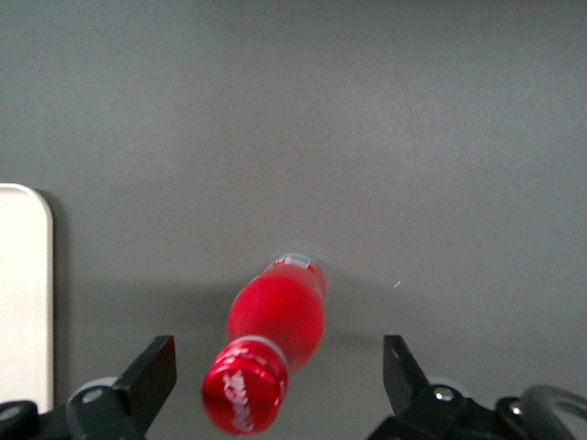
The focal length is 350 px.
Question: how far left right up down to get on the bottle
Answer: right: 0.0 centimeters, then up: 1.2 centimeters

